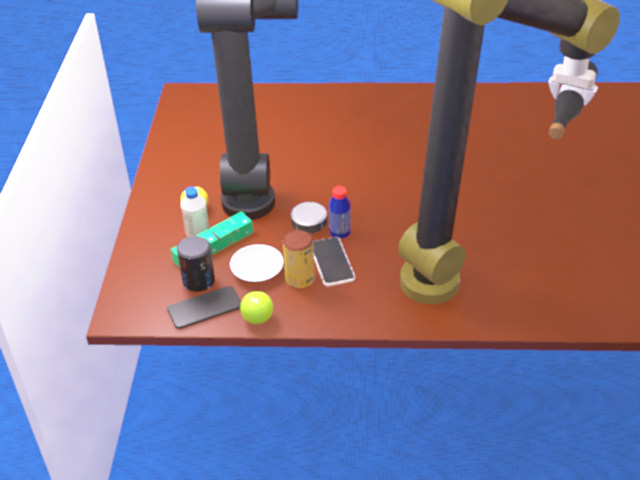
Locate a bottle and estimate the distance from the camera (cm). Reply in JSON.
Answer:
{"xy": [194, 212], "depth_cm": 215.5}

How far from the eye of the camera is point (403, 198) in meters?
2.30

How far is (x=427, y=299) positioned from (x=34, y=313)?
907 mm

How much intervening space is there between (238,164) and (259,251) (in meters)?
0.21

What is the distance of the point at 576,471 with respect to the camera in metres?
2.75

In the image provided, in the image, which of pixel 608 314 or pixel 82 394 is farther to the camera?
pixel 82 394

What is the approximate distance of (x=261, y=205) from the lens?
7.353ft

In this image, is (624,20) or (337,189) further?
(624,20)

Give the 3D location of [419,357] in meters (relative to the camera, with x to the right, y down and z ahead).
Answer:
(0.332, 0.392, 3.097)

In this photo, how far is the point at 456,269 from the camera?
6.570 ft

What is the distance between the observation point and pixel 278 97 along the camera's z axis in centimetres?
265.7

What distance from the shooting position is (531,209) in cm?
225.4

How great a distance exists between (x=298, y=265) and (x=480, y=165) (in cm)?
64.0

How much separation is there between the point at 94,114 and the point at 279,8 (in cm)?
83.6

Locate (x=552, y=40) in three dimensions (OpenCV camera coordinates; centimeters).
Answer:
(115.5, -99.1, 461.3)

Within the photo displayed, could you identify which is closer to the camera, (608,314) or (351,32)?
(608,314)

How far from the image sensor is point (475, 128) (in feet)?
8.25

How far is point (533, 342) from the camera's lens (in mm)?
1940
